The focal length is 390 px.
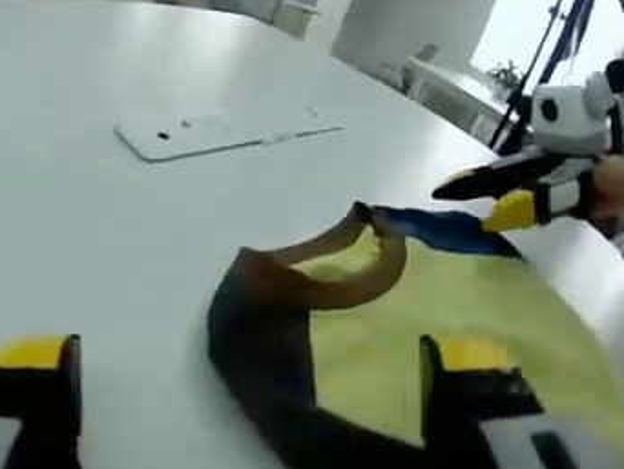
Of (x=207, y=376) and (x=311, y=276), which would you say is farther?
(x=311, y=276)

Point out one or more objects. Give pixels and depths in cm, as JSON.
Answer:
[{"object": "yellow shirt", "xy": [391, 343], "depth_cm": 20.5}, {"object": "brown collar", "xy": [331, 270], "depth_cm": 23.1}, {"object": "pale flat rectangle", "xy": [221, 128], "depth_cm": 33.5}]

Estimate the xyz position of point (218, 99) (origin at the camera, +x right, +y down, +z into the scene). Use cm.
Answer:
(-10.0, -14.6, 38.9)

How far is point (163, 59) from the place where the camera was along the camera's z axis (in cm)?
43.5

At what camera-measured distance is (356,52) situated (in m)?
4.87

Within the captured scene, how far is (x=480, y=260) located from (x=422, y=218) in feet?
0.22

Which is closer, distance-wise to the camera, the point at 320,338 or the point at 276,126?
the point at 320,338

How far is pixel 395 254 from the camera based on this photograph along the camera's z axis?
0.896 feet

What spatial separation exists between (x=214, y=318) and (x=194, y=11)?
2.952 ft

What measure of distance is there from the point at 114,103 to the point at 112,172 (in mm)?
114

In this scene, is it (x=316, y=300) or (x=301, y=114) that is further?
(x=301, y=114)

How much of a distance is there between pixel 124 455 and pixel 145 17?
2.424ft

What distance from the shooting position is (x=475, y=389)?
83mm

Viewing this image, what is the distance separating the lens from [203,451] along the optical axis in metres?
0.13

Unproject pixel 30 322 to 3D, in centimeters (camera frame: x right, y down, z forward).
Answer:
(-11.5, 4.2, 12.7)

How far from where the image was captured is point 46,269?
0.15 metres

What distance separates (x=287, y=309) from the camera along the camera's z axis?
19.2 cm

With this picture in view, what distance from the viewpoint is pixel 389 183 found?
0.39 metres
